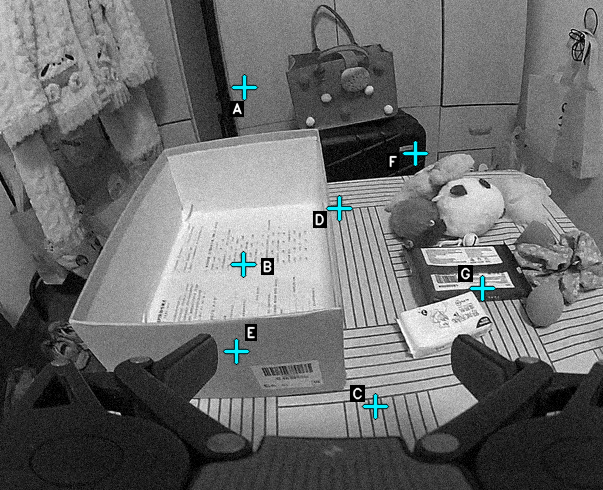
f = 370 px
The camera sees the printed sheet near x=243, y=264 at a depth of 41.9 centimetres.
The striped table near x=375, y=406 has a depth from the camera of 27.2 centimetres.
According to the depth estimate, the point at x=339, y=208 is 48.8 centimetres from the camera.
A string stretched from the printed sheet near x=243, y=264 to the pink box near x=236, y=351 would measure 18.7 centimetres.
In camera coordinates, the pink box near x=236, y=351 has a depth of 24.0 centimetres.
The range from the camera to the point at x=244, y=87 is 105.3 centimetres.
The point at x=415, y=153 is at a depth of 101.6 centimetres.
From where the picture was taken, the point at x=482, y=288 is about 32.8 centimetres away.
